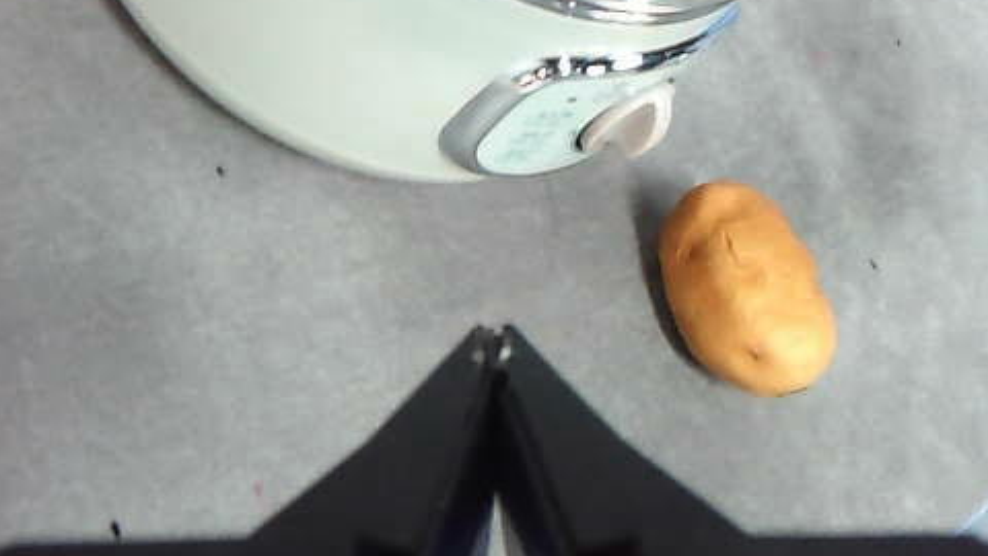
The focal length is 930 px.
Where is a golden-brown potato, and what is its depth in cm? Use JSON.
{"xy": [748, 285], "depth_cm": 38.3}
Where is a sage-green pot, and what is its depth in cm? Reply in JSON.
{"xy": [334, 21], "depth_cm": 27.3}
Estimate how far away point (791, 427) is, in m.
0.42
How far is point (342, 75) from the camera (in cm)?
29.1
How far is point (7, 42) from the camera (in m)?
0.32
